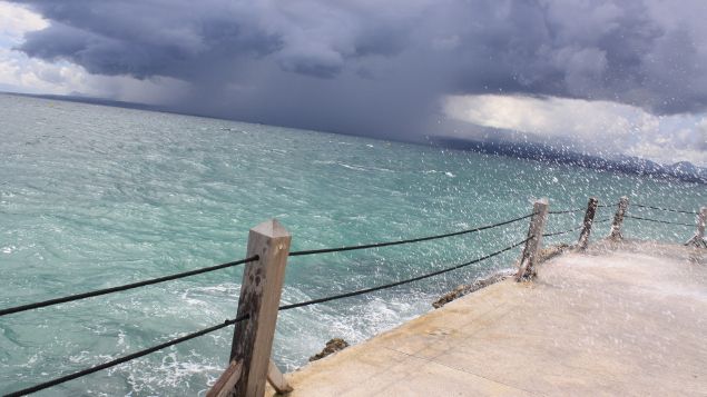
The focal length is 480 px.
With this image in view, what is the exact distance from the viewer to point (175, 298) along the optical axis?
11672 millimetres

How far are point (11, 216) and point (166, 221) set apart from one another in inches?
212

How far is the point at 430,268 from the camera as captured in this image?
16875mm

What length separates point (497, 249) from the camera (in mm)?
21438

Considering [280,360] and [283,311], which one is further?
[283,311]

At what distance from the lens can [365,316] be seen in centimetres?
1126

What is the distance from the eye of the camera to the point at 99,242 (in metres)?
16.1

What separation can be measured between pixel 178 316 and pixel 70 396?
3.26m

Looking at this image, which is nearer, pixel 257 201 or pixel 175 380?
pixel 175 380

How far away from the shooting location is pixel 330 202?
3198 centimetres

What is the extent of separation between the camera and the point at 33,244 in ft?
49.3

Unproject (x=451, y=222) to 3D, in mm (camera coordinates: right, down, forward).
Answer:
(6086, 1522, 30016)

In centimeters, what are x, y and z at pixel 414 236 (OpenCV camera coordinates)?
(306, 189, 2414)

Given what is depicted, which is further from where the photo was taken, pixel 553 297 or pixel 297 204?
pixel 297 204

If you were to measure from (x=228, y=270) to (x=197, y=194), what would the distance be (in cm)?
1584

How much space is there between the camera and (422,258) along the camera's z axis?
1817cm

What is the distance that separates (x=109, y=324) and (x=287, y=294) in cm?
419

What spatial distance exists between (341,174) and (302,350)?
48090 mm

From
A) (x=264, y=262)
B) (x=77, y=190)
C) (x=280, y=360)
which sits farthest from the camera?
(x=77, y=190)

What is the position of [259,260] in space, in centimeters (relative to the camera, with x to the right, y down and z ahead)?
(-68, 45, 349)

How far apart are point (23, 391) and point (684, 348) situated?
7.29 meters

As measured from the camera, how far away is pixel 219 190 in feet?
104

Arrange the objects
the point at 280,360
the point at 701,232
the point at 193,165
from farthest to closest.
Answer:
the point at 193,165
the point at 701,232
the point at 280,360
